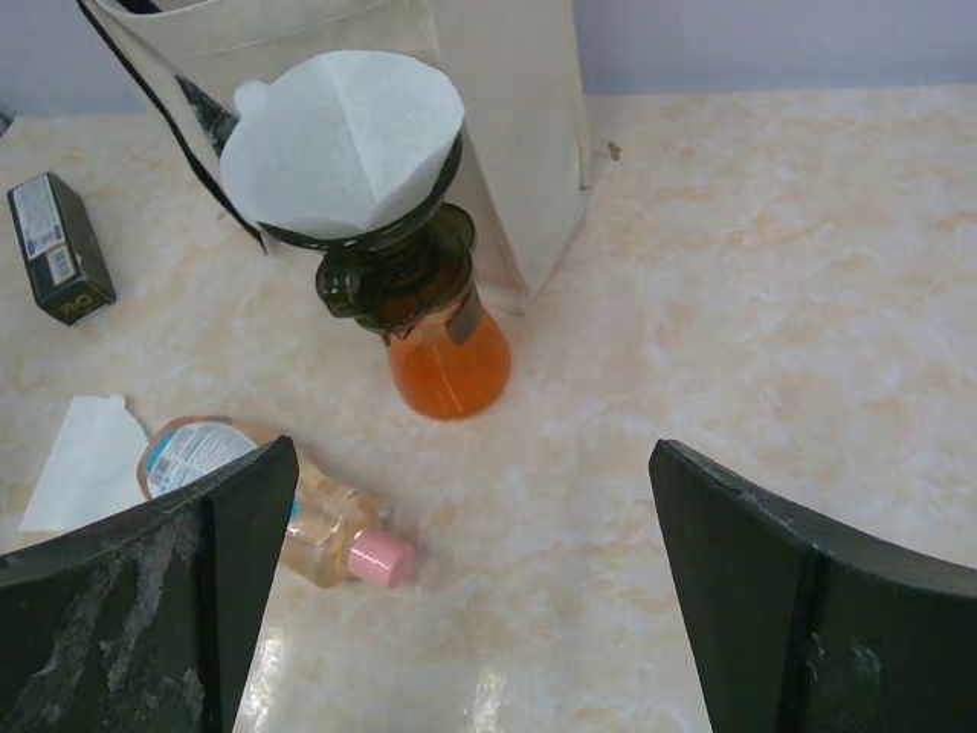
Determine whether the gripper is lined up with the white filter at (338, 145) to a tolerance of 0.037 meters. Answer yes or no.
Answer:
no
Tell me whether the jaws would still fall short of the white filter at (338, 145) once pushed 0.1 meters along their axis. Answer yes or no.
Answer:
yes
